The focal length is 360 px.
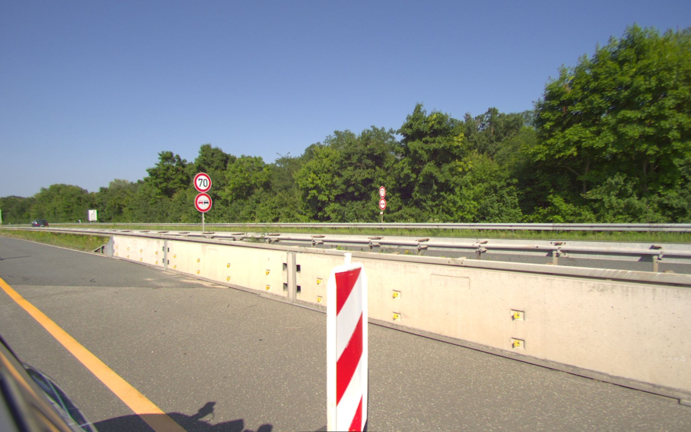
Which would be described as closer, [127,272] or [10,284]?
[10,284]

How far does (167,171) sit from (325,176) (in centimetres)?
3460

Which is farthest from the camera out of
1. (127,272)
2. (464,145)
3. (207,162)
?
(207,162)

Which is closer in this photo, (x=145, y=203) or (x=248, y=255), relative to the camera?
(x=248, y=255)

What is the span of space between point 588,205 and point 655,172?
294cm

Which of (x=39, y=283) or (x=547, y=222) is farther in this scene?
(x=547, y=222)

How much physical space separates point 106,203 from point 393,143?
191ft

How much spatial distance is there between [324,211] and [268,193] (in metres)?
11.9

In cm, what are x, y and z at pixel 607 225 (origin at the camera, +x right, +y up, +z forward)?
(1186, -45, 1595)

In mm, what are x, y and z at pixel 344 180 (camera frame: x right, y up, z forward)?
(388, 2648, 28806)

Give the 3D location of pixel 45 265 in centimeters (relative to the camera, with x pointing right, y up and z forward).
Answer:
(-987, -165, 1202)

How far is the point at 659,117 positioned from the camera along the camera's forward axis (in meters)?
16.7

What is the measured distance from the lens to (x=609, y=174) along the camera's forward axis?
1755cm

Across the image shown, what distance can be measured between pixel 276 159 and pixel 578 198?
5804 centimetres

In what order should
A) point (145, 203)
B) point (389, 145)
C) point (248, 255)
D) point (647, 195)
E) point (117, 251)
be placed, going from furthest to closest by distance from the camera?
point (145, 203) → point (389, 145) → point (647, 195) → point (117, 251) → point (248, 255)

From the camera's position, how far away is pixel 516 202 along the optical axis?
838 inches

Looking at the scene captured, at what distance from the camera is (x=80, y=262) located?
41.3ft

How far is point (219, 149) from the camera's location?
1831 inches

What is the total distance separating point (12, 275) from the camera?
968cm

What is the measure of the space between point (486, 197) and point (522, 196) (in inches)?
80.8

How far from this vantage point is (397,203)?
87.0ft

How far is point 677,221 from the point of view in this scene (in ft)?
54.7

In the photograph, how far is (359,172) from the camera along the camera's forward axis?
28.9m
